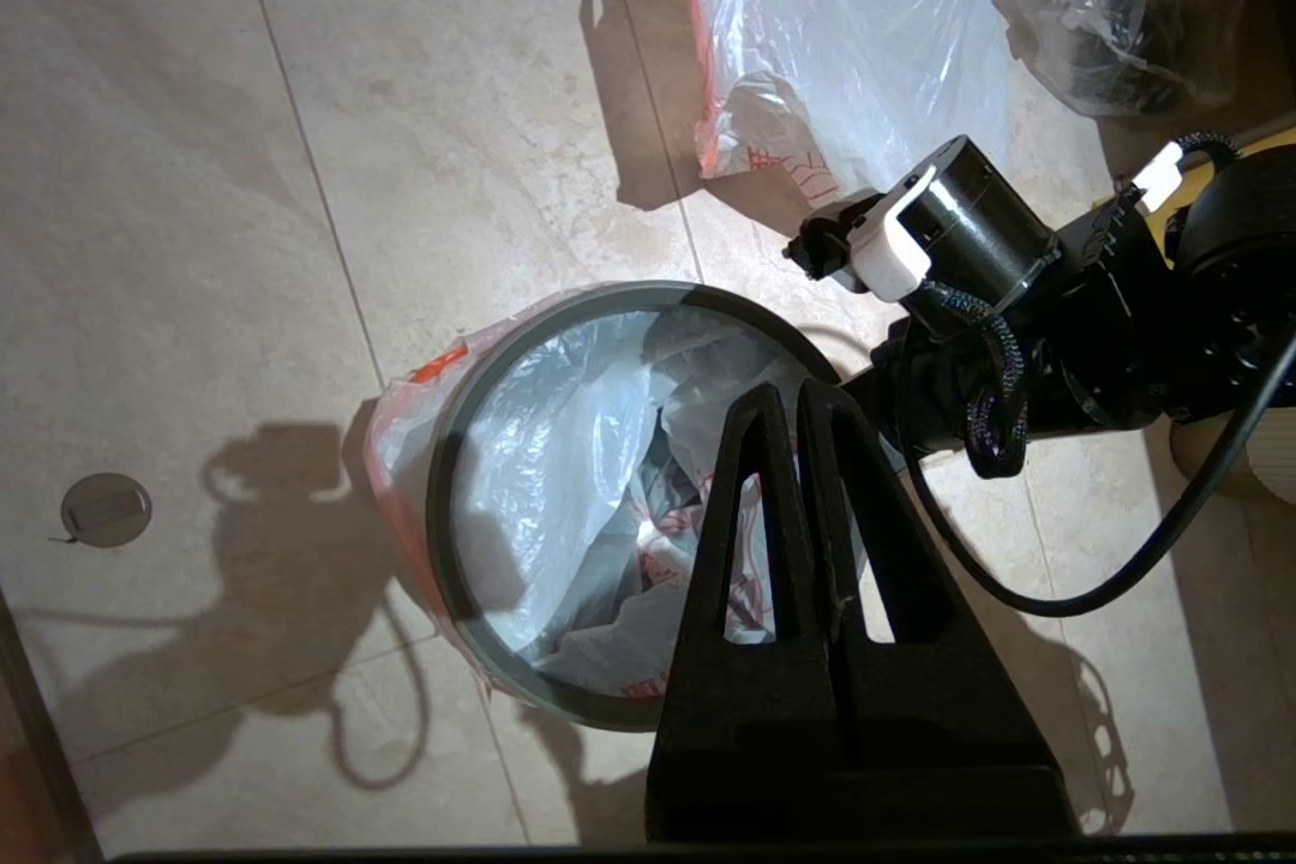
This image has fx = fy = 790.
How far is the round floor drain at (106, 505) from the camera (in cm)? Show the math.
True size ≈ 5.9 cm
Endpoints: (106, 473), (106, 546)
Size in the image = 546 − 473 = 73 px
Distance from the camera = focal length × true size / size in the image = 790 × 5.9 / 73 = 63.8 cm
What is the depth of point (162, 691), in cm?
63.6
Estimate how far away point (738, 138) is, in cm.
57.5
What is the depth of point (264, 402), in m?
0.658
